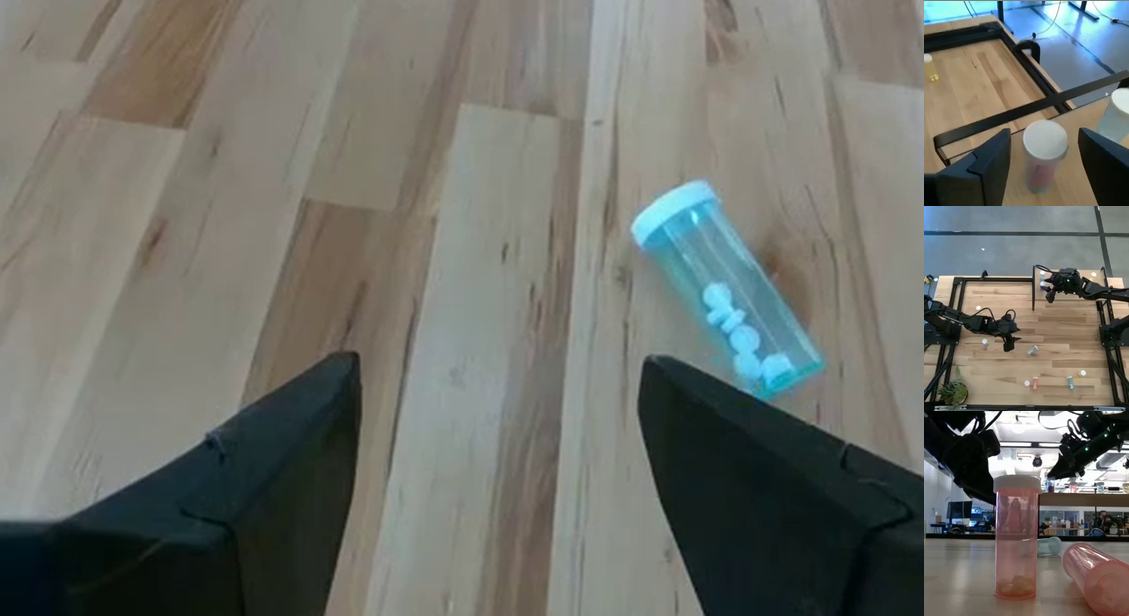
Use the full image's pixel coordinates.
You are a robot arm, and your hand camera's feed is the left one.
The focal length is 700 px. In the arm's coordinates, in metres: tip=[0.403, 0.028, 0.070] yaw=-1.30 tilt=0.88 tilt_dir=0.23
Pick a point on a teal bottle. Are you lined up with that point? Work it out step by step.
Teal bottle: at (728, 288)
Spot straight below the gripper: (476, 500)
Error right in the picture ≈ 0.073 m
Error up in the picture ≈ 0.058 m
Picture right, in the arm's axes = (cos(yaw), sin(yaw)) = (cos(-1.30), sin(-1.30)) = (0.267, -0.964)
Picture up, in the arm's axes = (-sin(yaw), cos(yaw)) = (0.964, 0.267)
Move = error right × picture right + error up × picture up = 0.073 × (0.267, -0.964) + 0.058 × (0.964, 0.267) = (0.075, -0.055) m
Target = tip + move = (0.403, 0.028) + (0.075, -0.055) = (0.478, -0.027) m
Distance to move = √(0.075² + (-0.055)²) = 0.093 m
Lined up (within 0.02 m)? 0.093 ≥ 0.02, so no
